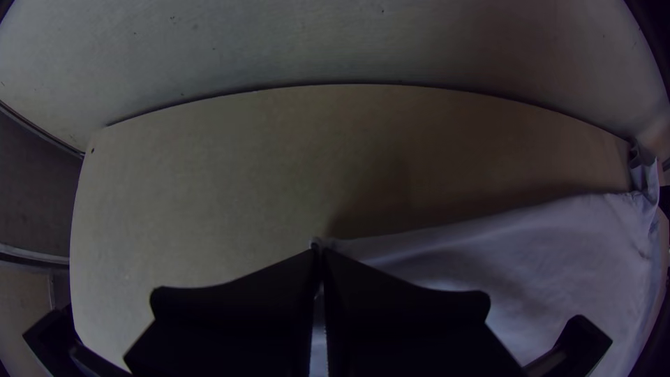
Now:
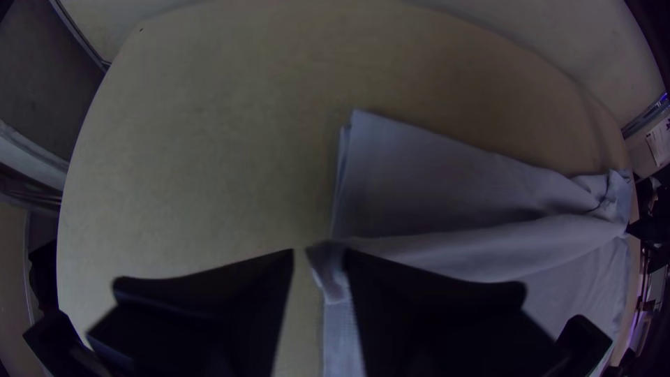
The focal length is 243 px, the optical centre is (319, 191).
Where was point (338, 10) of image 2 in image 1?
[334, 141]
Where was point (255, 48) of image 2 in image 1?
[207, 253]
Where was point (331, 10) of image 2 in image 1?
[322, 143]
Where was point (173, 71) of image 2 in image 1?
[127, 261]
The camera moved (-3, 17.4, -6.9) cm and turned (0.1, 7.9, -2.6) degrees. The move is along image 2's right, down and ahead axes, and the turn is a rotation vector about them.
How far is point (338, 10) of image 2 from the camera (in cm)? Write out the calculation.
Match in image 1: (334, 141)
Lens distortion: too large to triangulate
Depth ≈ 21.7 cm
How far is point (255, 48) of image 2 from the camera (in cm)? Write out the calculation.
Match in image 1: (207, 253)
Lens distortion: too large to triangulate
Depth ≈ 19.7 cm
